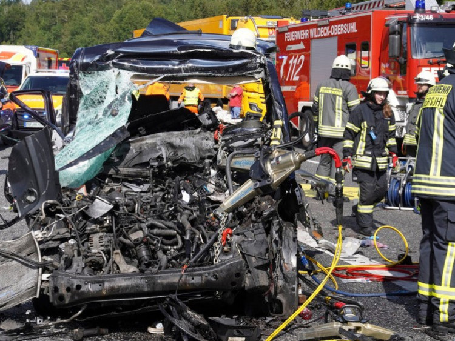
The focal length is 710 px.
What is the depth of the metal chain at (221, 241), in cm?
478.9
